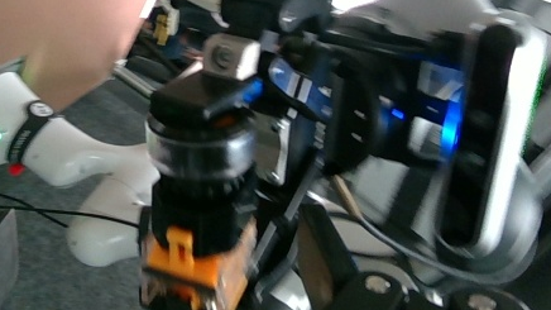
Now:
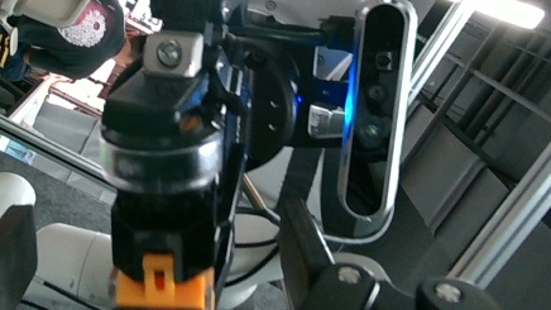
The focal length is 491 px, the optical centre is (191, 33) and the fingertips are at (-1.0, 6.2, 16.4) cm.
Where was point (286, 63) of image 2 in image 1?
[380, 76]
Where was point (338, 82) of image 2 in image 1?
[449, 104]
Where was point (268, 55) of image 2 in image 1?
[360, 65]
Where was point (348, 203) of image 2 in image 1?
[441, 229]
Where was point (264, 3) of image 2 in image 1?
[378, 10]
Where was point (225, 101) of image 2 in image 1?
[294, 106]
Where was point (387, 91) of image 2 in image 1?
[497, 121]
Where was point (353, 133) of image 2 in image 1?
[454, 159]
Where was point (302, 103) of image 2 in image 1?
[402, 117]
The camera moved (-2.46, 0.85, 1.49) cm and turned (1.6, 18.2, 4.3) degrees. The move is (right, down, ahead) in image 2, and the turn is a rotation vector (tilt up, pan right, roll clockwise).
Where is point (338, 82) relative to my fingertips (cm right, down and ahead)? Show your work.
Match in image 1: (449, 104)
Lens distortion: small
Corrected for the turn = (449, 104) rotated by (-1.6, -18.2, -4.3) degrees = (278, 98)
Disparity in x = 278 - 338 = -60 px
Pixels from centre = 278 - 191 = 87 px
Depth = (focal length * move right - pixels from centre * move ahead) / disparity = (491 * (-2.46) - 87 * 1.49) / (-60) = (-1207.86 - 129.63) / (-60) = -1337.49 / (-60) = 22.3 cm
Right of the camera = (x - centre x) * depth / focal length = (338 - 191) * 22.3 / 491 = 6.7 cm
Down from the camera = (y - centre y) * depth / focal length = (82 - 33) * 22.3 / 491 = 2.2 cm
From the fingertips = (right, down, depth) - fingertips = (6.7, 2.2, 22.3) - (-1.0, 6.2, 16.4) = (7.7, -4.0, 5.9) cm
Between the fingers? no
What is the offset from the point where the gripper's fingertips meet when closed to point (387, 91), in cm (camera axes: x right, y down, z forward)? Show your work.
Match in image 1: (497, 121)
Lens distortion: small
Corrected for the turn = (497, 121) rotated by (-1.6, -18.2, -4.3) degrees = (317, 108)
Disparity in x = 317 - 387 = -70 px
Pixels from centre = 317 - 191 = 126 px
Depth = (focal length * move right - pixels from centre * move ahead) / disparity = (491 * (-2.46) - 126 * 1.49) / (-70) = (-1207.86 - 187.74) / (-70) = -1395.6 / (-70) = 19.9 cm
Right of the camera = (x - centre x) * depth / focal length = (387 - 191) * 19.9 / 491 = 7.9 cm
Down from the camera = (y - centre y) * depth / focal length = (91 - 33) * 19.9 / 491 = 2.4 cm
From the fingertips = (right, down, depth) - fingertips = (7.9, 2.4, 19.9) - (-1.0, 6.2, 16.4) = (8.9, -3.8, 3.5) cm
Between the fingers? no
